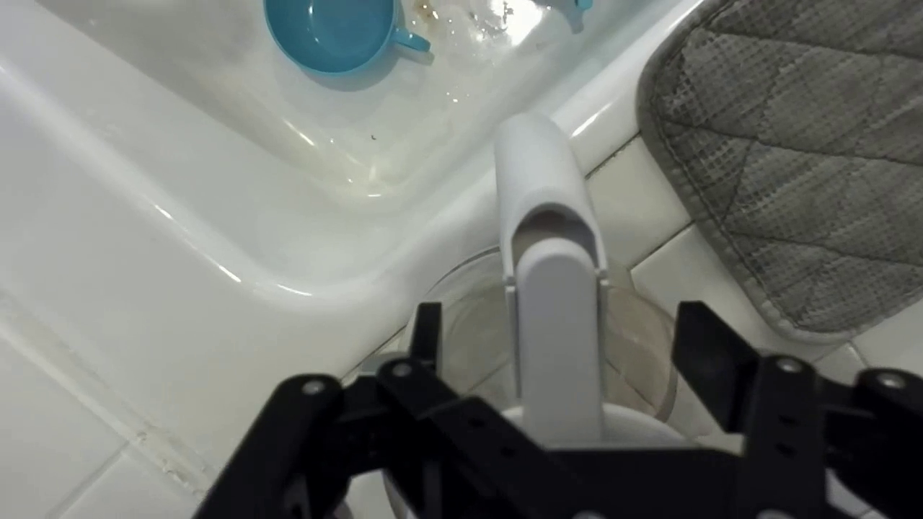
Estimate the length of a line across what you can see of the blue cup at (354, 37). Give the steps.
Physical size ≈ 11.2 cm
Opposite edges: (273, 37), (423, 37)
Size in pixels = 423 − 273 = 150 px
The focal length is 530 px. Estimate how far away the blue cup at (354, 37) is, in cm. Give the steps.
Distance = focal length × physical size ÷ size in pixels = 530 × 11.2 ÷ 150 = 39.6 cm
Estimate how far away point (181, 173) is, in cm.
31.9
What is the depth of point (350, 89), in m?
0.450
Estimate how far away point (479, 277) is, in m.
0.295
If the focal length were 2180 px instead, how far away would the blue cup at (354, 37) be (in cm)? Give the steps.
Distance = focal length × physical size ÷ size in pixels = 2180 × 11.2 ÷ 150 = 162.8 cm
